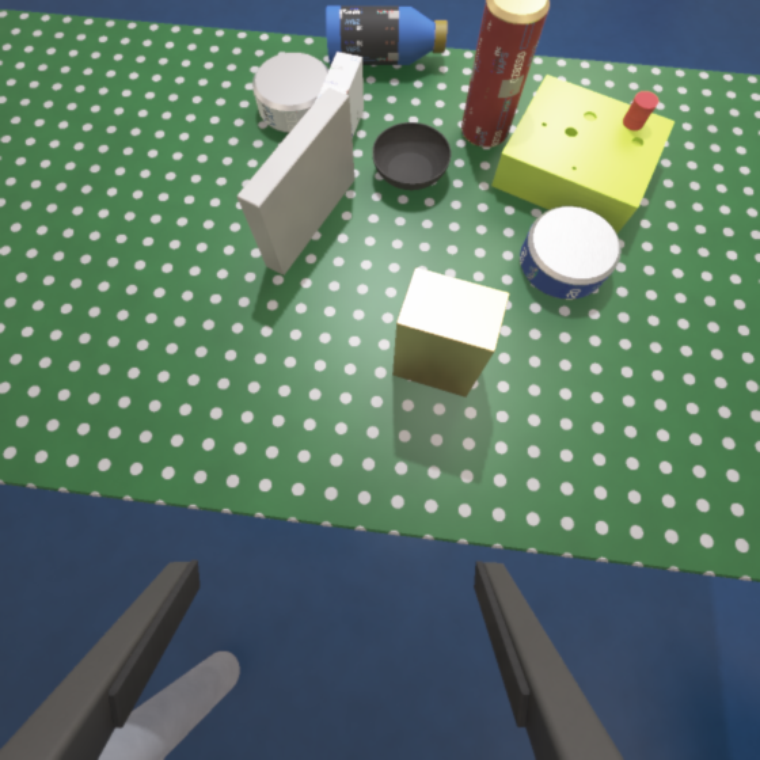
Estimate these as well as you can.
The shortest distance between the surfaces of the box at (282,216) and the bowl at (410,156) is 0.02 m.
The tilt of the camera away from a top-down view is 19°.
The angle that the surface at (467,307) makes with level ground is 0°.
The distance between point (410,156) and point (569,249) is 0.20 m.
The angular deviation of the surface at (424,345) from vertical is 0°.
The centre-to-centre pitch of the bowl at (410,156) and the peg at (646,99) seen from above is 0.22 m.
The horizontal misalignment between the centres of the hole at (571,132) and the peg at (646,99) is 0.06 m.
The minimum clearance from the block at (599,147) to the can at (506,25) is 0.01 m.
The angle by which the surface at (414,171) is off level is 0°.
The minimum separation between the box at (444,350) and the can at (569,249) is 0.09 m.
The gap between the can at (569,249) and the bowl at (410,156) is 0.10 m.
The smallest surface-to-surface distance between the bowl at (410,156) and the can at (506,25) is 0.03 m.
